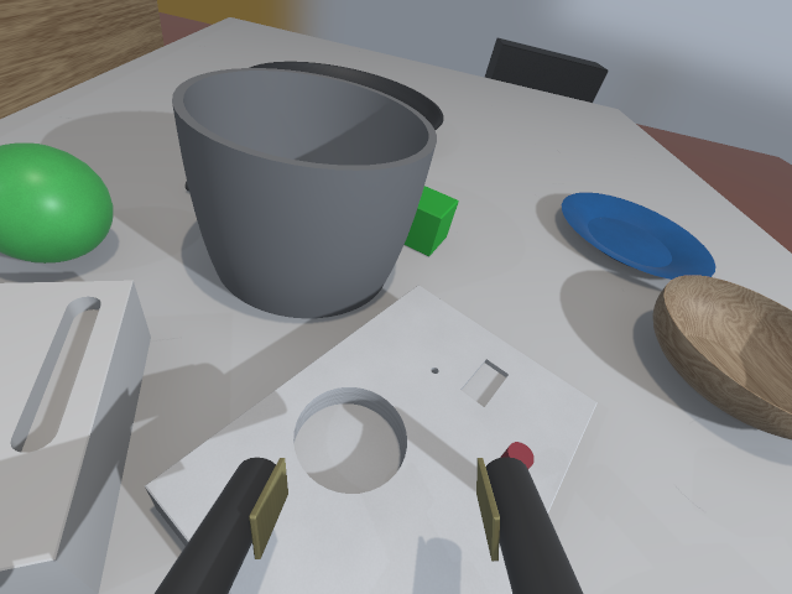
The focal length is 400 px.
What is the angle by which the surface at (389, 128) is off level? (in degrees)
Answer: 89
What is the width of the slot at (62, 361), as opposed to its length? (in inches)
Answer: 0.5
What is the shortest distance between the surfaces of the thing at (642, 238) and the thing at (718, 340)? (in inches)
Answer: 1.1
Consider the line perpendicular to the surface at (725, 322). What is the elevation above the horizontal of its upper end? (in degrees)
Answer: 49
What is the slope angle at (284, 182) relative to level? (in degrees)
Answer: 90
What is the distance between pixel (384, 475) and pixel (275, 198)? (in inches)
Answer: 5.3
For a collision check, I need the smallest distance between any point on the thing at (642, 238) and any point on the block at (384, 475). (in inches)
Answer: 7.2
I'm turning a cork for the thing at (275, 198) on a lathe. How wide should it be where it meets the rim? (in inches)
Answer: 5.2
